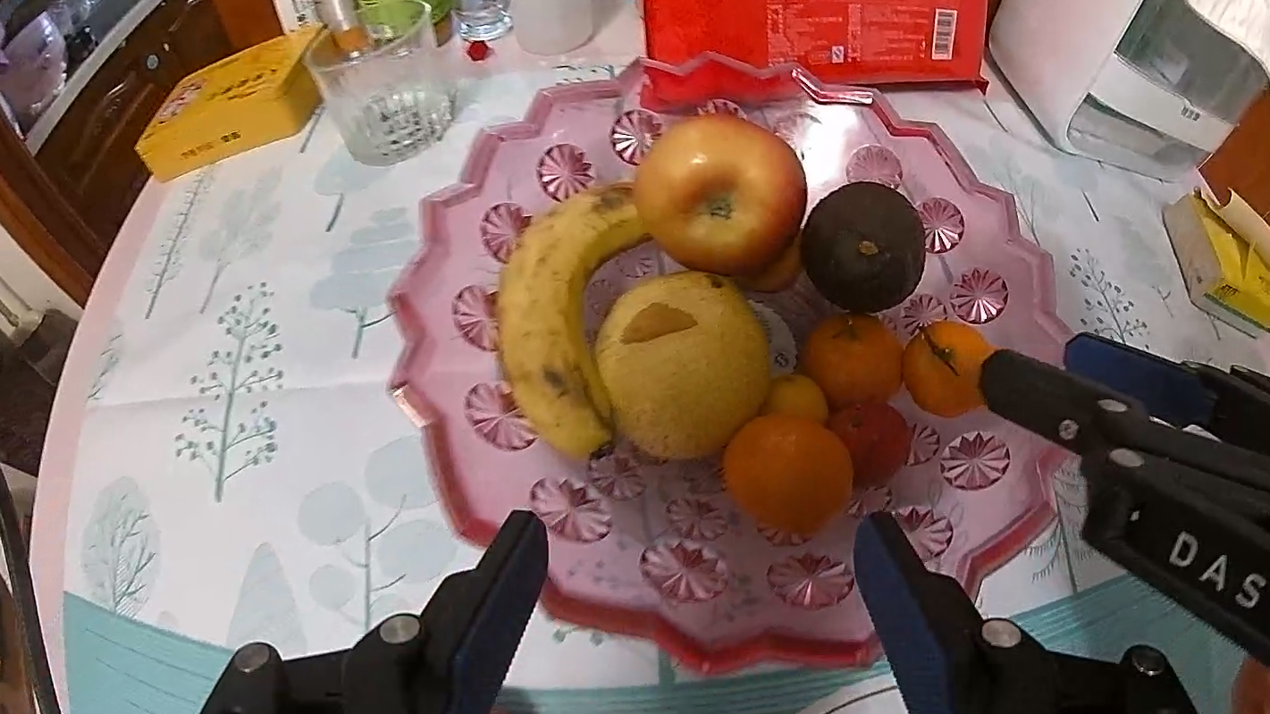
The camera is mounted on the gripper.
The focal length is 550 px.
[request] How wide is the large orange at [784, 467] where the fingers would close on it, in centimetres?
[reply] It's about 4.5 centimetres across.
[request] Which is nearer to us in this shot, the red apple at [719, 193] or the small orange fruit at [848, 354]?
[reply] The nearer one is the red apple.
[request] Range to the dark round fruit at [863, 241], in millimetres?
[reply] 194 millimetres from the camera.
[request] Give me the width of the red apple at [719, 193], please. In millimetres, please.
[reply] Close to 62 millimetres.
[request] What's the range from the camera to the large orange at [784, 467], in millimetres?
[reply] Depth: 177 millimetres.
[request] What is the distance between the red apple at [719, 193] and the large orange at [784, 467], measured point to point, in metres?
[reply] The distance is about 0.098 metres.
